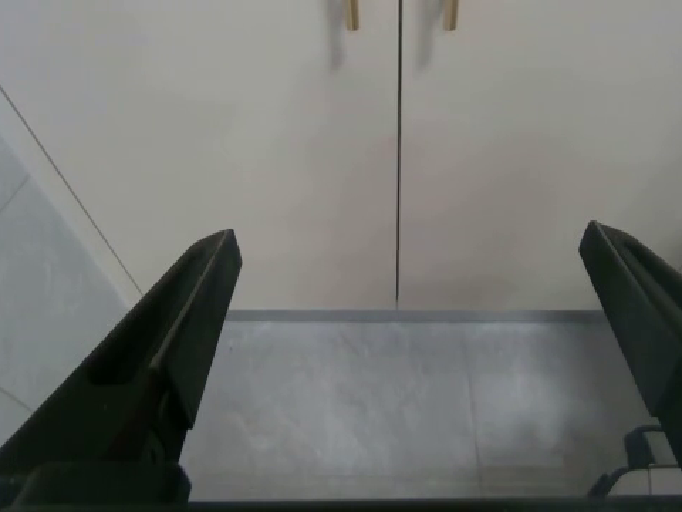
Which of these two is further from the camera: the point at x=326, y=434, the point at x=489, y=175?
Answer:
the point at x=326, y=434
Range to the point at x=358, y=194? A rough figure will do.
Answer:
~54cm
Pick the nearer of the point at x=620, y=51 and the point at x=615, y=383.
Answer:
the point at x=620, y=51
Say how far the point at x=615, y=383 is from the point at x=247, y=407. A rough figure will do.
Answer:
~58cm
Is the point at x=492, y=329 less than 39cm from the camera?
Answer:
nope
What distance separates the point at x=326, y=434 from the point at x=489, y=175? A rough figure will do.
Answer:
~44cm
